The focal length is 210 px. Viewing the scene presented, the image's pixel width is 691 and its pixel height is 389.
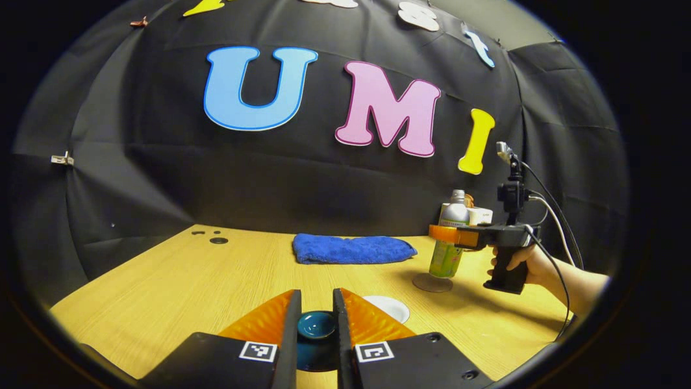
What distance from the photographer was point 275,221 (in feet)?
2.040

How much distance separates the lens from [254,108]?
0.490 m

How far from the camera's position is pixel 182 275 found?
0.259 metres

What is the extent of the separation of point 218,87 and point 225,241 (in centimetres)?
50.4

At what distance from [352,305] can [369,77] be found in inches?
26.67

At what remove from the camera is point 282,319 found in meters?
0.087

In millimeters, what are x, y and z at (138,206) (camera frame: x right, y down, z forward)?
(-641, 40, 404)

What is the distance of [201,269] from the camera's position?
0.305 meters

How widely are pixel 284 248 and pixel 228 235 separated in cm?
19.0

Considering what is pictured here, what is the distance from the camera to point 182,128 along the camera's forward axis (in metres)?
0.435

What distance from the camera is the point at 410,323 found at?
0.245 metres

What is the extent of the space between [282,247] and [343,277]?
0.723ft

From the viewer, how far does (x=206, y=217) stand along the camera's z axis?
56.1cm

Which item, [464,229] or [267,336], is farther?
[464,229]

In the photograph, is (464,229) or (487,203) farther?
(487,203)

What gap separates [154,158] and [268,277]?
0.533 meters

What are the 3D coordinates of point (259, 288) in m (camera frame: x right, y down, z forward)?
(-0.144, 0.185, 0.304)

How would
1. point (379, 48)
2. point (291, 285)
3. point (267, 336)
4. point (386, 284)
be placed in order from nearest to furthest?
point (267, 336) → point (291, 285) → point (386, 284) → point (379, 48)

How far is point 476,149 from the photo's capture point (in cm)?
73.2

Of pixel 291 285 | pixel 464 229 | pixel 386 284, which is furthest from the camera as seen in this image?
pixel 386 284

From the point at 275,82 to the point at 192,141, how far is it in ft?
1.015

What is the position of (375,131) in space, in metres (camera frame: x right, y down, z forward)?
(0.098, -0.220, 0.615)

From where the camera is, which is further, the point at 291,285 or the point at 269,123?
the point at 269,123
